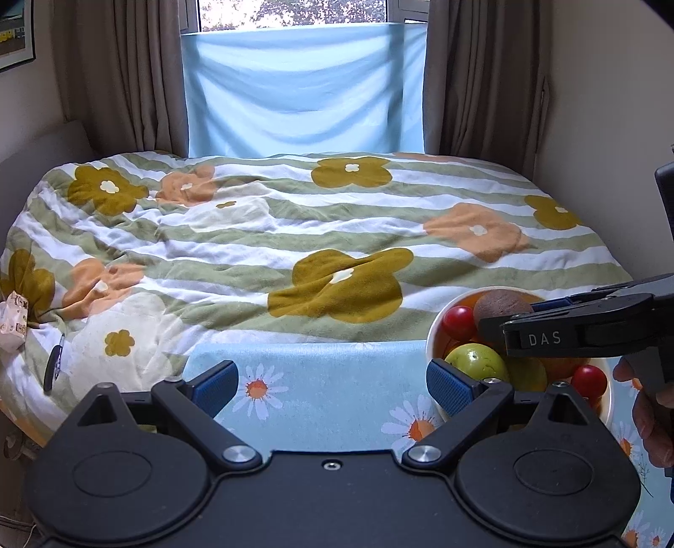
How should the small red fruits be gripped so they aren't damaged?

Gently, with a light squeeze

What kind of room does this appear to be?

It appears to be a bedroom with a large bed in front of a window.

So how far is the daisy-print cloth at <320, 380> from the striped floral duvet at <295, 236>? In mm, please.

roughly 545 mm

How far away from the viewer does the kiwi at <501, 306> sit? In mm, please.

roughly 222 mm

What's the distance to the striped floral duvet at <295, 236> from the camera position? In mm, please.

roughly 764 mm

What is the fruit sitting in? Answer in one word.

Bowl

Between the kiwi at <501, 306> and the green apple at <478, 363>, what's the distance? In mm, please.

roughly 60 mm

